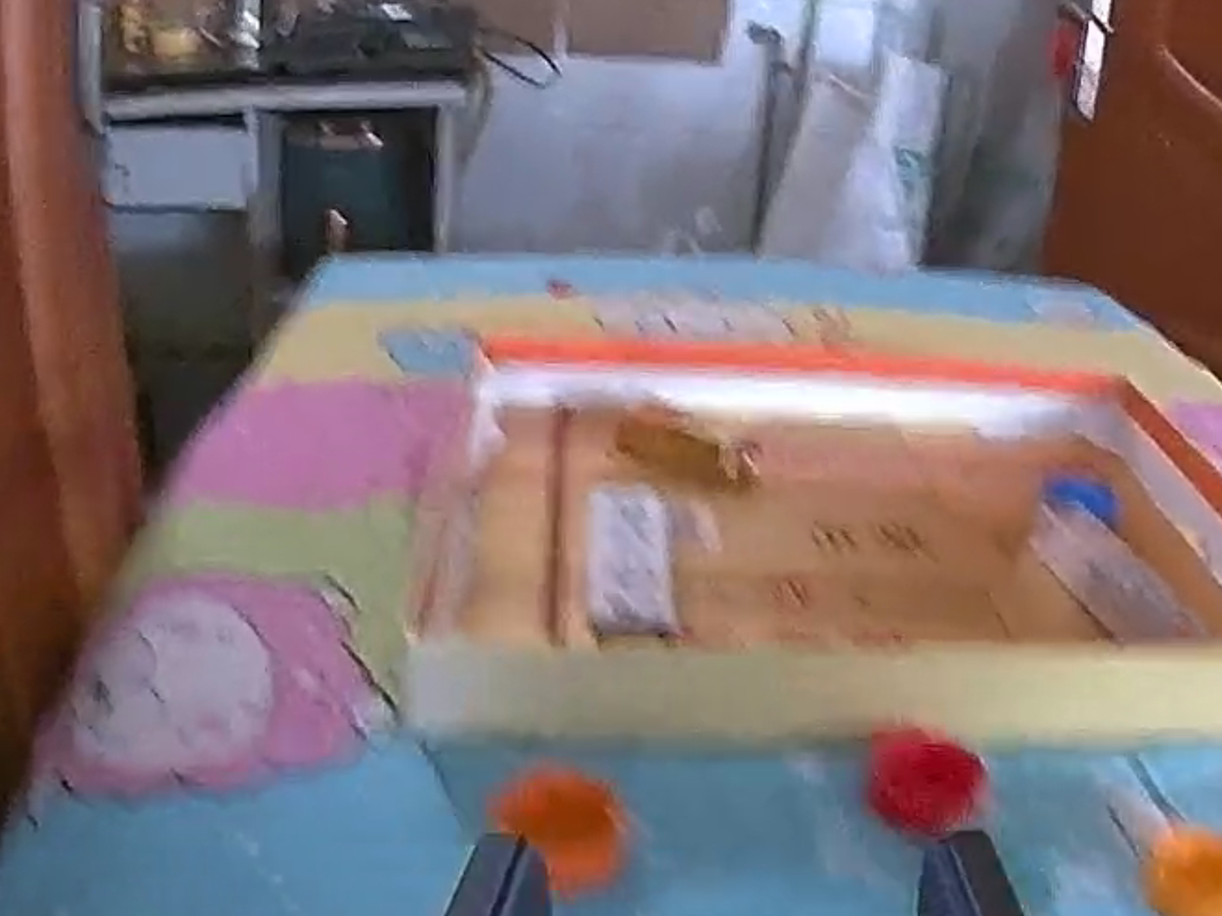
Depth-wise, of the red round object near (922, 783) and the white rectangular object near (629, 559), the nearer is the red round object.
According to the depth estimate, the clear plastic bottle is 393 mm from the camera.
